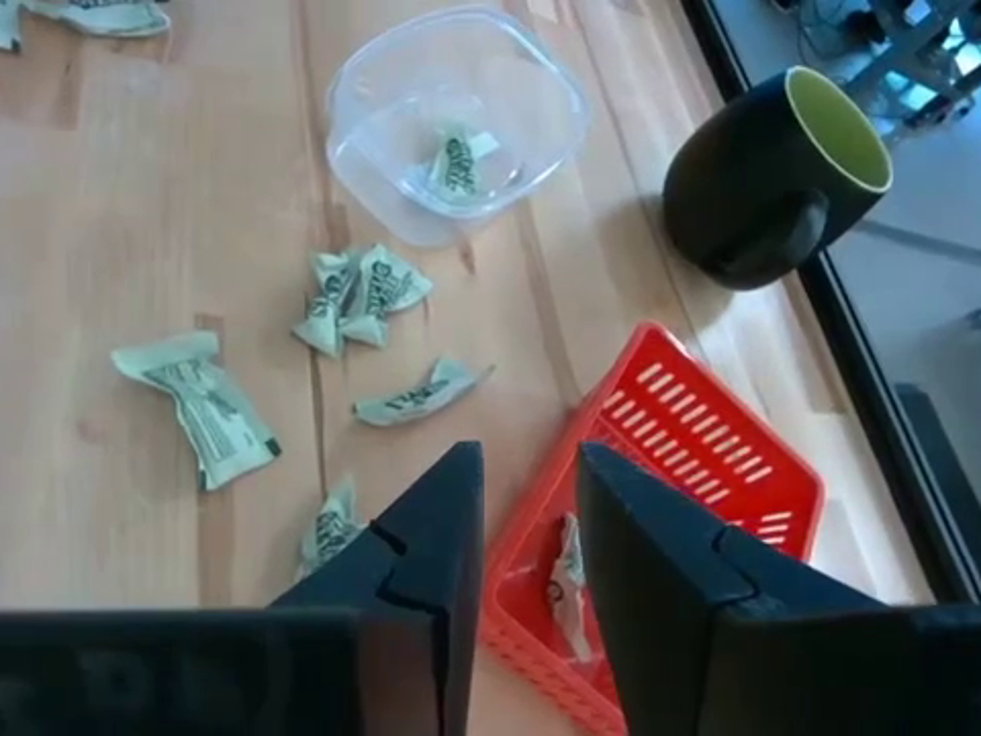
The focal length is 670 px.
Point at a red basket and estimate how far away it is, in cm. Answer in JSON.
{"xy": [663, 411], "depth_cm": 31.0}
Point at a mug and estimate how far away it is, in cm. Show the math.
Location: (781, 170)
Endpoints: (680, 253), (859, 110)
Size in the image = sqrt((859 - 680)^2 + (253 - 110)^2) = 229 px
True size: about 12.9 cm
Depth = focal length * true size / size in the image = 670 * 12.9 / 229 = 37.7 cm
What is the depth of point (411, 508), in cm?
8.1
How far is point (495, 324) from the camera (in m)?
0.325
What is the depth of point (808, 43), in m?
3.135
